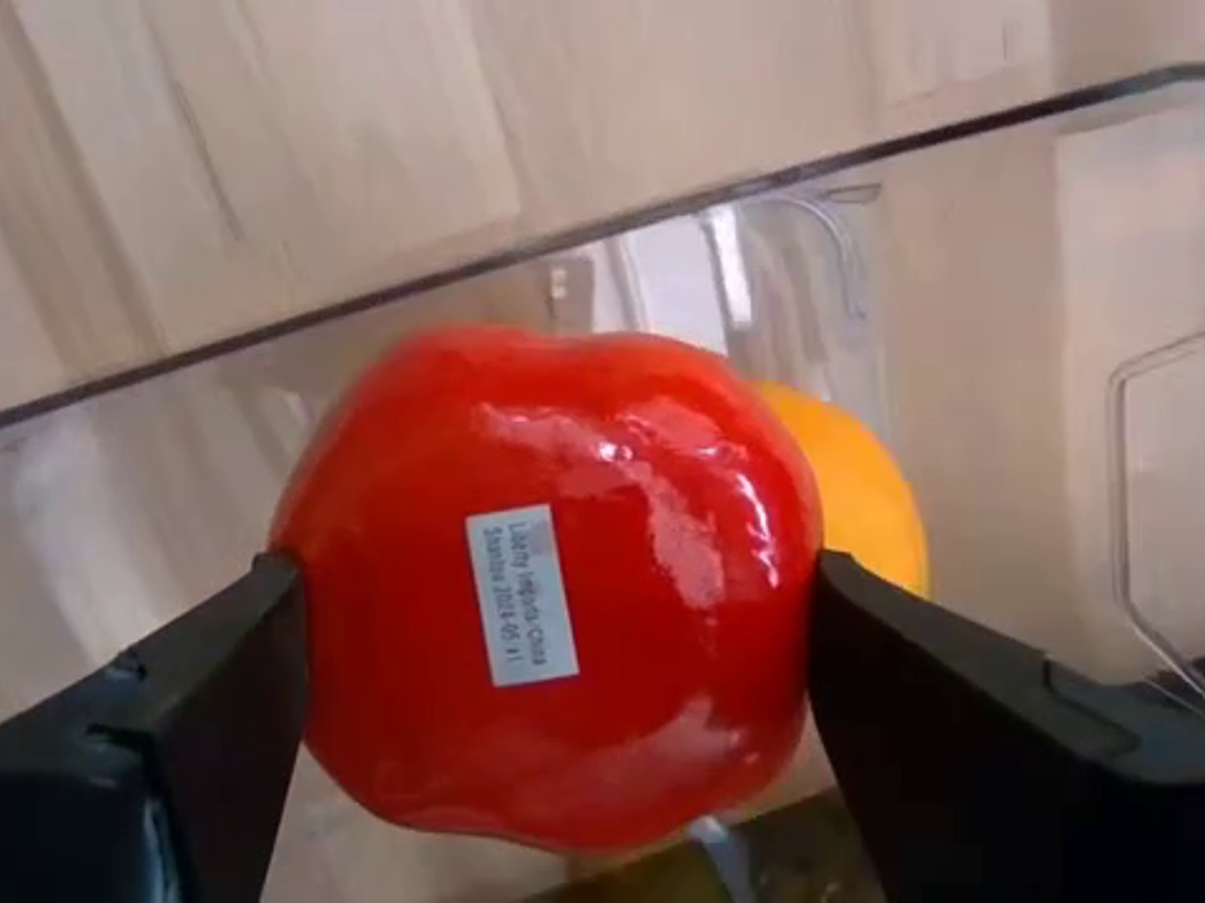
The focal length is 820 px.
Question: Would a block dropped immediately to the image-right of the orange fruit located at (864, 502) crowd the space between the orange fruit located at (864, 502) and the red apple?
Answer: no

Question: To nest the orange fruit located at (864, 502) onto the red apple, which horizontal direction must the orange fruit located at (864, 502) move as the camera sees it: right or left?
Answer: left

